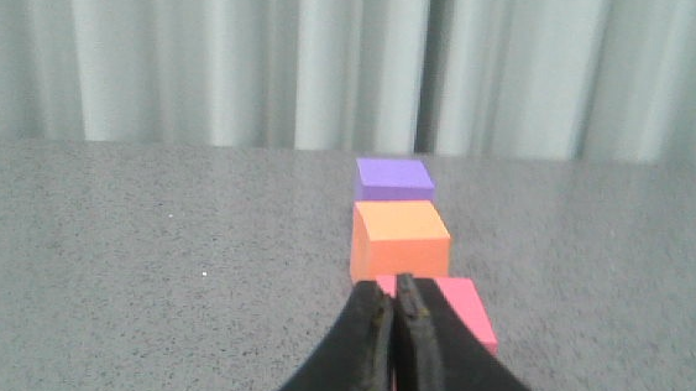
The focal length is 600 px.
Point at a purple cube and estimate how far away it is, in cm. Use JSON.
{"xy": [383, 178], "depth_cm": 50.5}
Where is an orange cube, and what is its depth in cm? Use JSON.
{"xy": [399, 236], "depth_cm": 41.0}
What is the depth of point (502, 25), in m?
0.733
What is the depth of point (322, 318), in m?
0.420
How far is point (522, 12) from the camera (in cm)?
73.0
